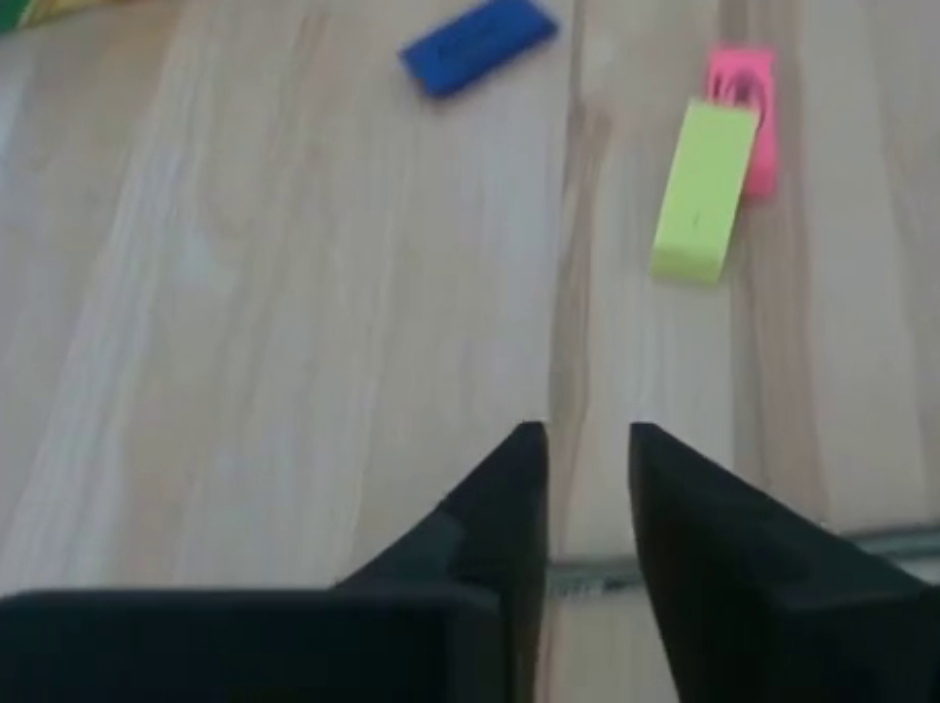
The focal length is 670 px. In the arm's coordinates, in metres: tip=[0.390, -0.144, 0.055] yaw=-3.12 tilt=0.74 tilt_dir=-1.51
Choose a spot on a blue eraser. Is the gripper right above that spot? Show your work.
Blue eraser: at (478, 42)
Going straight down, the gripper lands at: (581, 505)
Offset right in the image ≈ -0.028 m
Offset up in the image ≈ 0.139 m
Image right, in the arm's axes = (cos(yaw), sin(yaw)) = (cos(-3.12), sin(-3.12)) = (-1.000, -0.022)
Image up, in the arm's axes = (-sin(yaw), cos(yaw)) = (0.022, -1.000)
Move = offset right × image right + offset up × image up = -0.028 × (-1.000, -0.022) + 0.139 × (0.022, -1.000) = (0.031, -0.138) m
Target = tip + move = (0.390, -0.144) + (0.031, -0.138) = (0.421, -0.282) m
Length of the move = √(0.031² + (-0.138)²) = 0.141 m
Lined up (within 0.02 m)? 0.141 ≥ 0.02, so no
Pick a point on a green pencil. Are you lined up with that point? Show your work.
Green pencil: at (938, 541)
Going straight down, the gripper lands at: (581, 505)
Offset right in the image ≈ 0.081 m
Offset up in the image ≈ -0.011 m
Image right, in the arm's axes = (cos(yaw), sin(yaw)) = (cos(-3.12), sin(-3.12)) = (-1.000, -0.022)
Image up, in the arm's axes = (-sin(yaw), cos(yaw)) = (0.022, -1.000)
Move = offset right × image right + offset up × image up = 0.081 × (-1.000, -0.022) + (-0.011) × (0.022, -1.000) = (-0.081, 0.009) m
Target = tip + move = (0.390, -0.144) + (-0.081, 0.009) = (0.309, -0.135) m
Length of the move = √((-0.081)² + 0.009²) = 0.081 m
Lined up (within 0.02 m)? 0.081 ≥ 0.02, so no
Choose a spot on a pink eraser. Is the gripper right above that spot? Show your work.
Pink eraser: at (743, 83)
Going straight down, the gripper lands at: (581, 505)
Offset right in the image ≈ 0.051 m
Offset up in the image ≈ 0.117 m
Image right, in the arm's axes = (cos(yaw), sin(yaw)) = (cos(-3.12), sin(-3.12)) = (-1.000, -0.022)
Image up, in the arm's axes = (-sin(yaw), cos(yaw)) = (0.022, -1.000)
Move = offset right × image right + offset up × image up = 0.051 × (-1.000, -0.022) + 0.117 × (0.022, -1.000) = (-0.048, -0.118) m
Target = tip + move = (0.390, -0.144) + (-0.048, -0.118) = (0.342, -0.262) m
Length of the move = √((-0.048)² + (-0.118)²) = 0.127 m
Lined up (within 0.02 m)? 0.127 ≥ 0.02, so no
